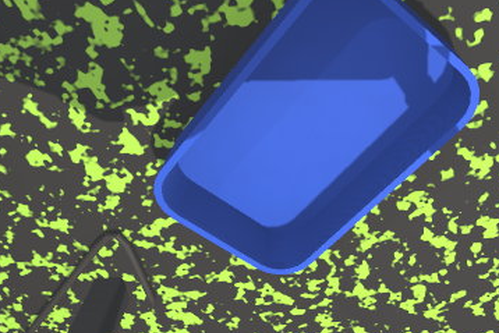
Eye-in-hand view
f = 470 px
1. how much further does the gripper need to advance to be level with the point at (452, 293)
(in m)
0.075 meters
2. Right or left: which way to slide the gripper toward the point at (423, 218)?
right
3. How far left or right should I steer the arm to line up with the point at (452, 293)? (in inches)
2.8 inches to the right
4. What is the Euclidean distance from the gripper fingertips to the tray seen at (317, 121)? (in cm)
7.6 centimeters
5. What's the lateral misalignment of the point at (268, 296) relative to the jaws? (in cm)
2.3 centimeters to the left
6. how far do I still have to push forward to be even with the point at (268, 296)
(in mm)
76 millimeters
